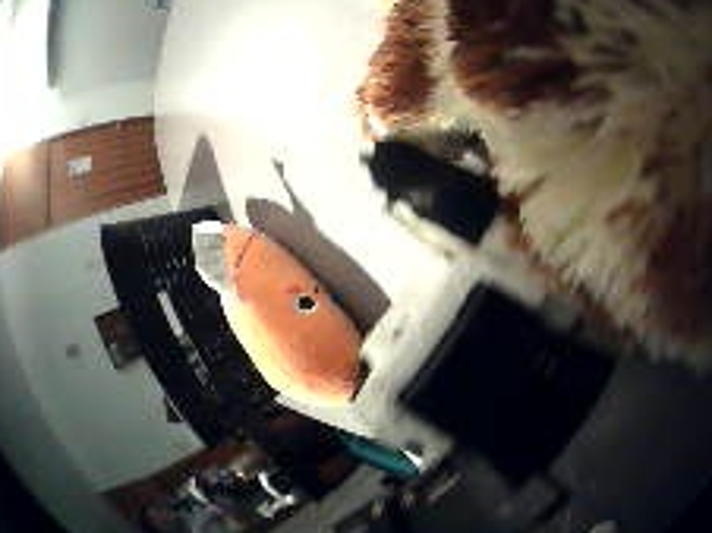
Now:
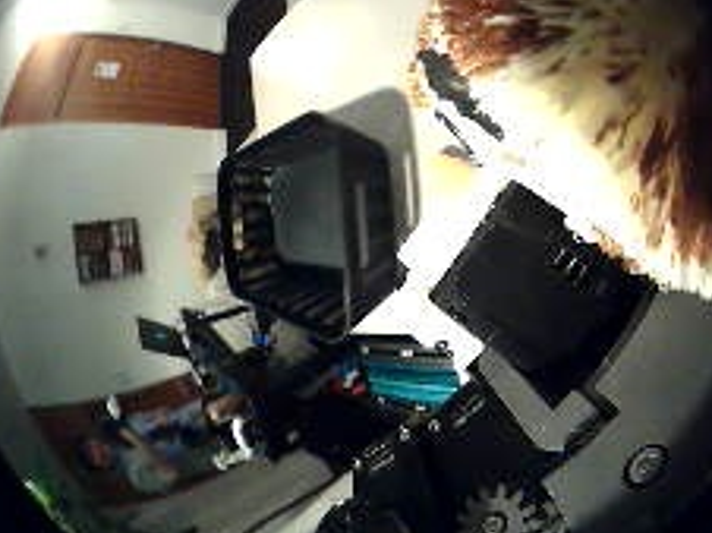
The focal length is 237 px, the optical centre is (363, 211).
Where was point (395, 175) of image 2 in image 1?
hidden
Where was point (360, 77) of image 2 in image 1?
[185, 133]
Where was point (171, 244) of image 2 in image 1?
hidden
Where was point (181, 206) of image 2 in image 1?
hidden
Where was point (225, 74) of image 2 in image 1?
hidden
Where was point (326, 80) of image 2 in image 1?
[176, 145]
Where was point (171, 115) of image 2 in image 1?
[150, 189]
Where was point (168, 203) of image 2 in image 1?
hidden
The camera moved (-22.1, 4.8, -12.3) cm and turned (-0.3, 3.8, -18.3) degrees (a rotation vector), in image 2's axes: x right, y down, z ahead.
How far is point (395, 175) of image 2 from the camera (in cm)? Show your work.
In image 1: hidden, so can't triangulate
Depth by eye ≈ 36.5 cm
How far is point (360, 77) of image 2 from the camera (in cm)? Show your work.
In image 1: (185, 133)
Lens distortion: too large to triangulate
Depth by eye ≈ 39.0 cm
